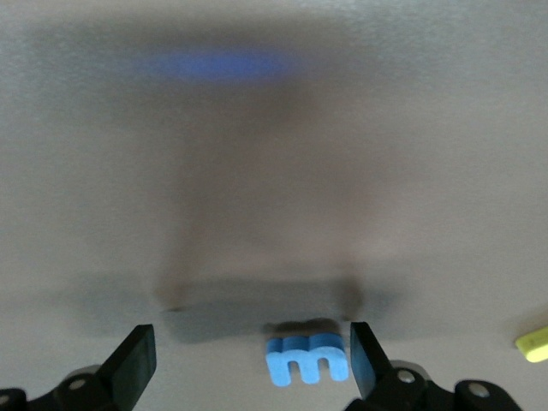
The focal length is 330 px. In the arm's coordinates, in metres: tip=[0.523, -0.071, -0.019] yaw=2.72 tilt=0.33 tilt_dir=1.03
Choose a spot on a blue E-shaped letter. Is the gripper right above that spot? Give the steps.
Blue E-shaped letter: at (307, 360)
Where the gripper would land: (254, 327)
Error right in the picture: about 0.025 m
Error up in the picture: about -0.001 m
Picture right, in the arm's axes = (cos(yaw), sin(yaw)) = (cos(2.72), sin(2.72)) = (-0.912, 0.409)
Picture up, in the arm's axes = (-sin(yaw), cos(yaw)) = (-0.409, -0.912)
Move = error right * picture right + error up * picture up = 0.025 * (-0.912, 0.409) + (-0.001) * (-0.409, -0.912) = (-0.022, 0.011) m
New position = tip + move = (0.523, -0.071) + (-0.022, 0.011) = (0.501, -0.060) m
Distance to move = sqrt((-0.022)^2 + 0.011^2) = 0.025 m
Lined up (within 0.02 m)? 0.025 >= 0.02, so no
